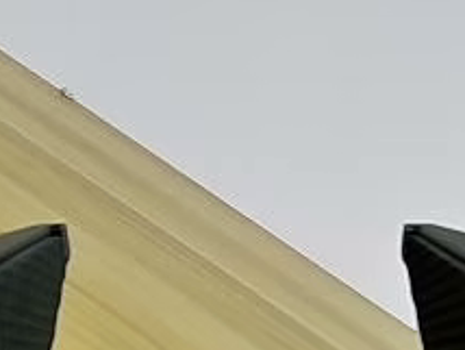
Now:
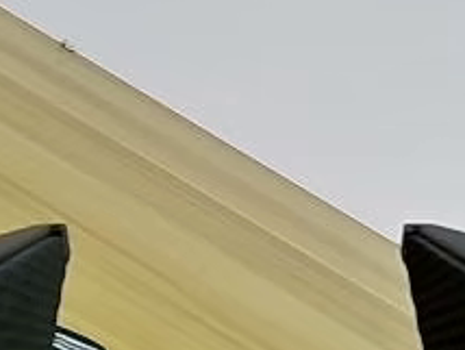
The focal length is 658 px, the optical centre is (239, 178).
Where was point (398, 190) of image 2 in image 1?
[381, 252]
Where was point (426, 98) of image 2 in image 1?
[411, 165]
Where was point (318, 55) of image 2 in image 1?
[308, 117]
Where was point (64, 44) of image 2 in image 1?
[63, 91]
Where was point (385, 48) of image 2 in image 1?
[373, 114]
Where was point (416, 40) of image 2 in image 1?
[403, 108]
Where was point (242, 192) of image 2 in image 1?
[226, 248]
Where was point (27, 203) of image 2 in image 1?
hidden
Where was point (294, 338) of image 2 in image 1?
out of view
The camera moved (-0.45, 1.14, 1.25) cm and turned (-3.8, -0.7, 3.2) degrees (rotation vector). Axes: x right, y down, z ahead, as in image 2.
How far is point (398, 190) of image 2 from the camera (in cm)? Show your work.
In image 1: (381, 252)
Lens distortion: small
With the camera's turn undone = (381, 252) rotated by (3.8, 0.7, -3.2) degrees = (391, 200)
Parallax in y = 200 − 190 = 10 px
Pixels from centre = 200 − 178 = 22 px
Depth = (focal length × move down − pixels from centre × move ahead) / parallax = (658 × 1.14 − 22 × 1.25) / 10 = (750.12 − 27.5) / 10 = 722.62 / 10 = 72.3 cm
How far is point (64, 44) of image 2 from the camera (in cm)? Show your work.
In image 1: (63, 91)
Lens distortion: small
With the camera's turn undone = (63, 91) rotated by (3.8, 0.7, -3.2) degrees = (64, 56)
Parallax in y = 56 − 44 = 12 px
Pixels from centre = 56 − 178 = -122 px
Depth = (focal length × move down − pixels from centre × move ahead) / parallax = (658 × 1.14 − (-122) × 1.25) / 12 = (750.12 − (-152.5)) / 12 = 902.62 / 12 = 75.2 cm
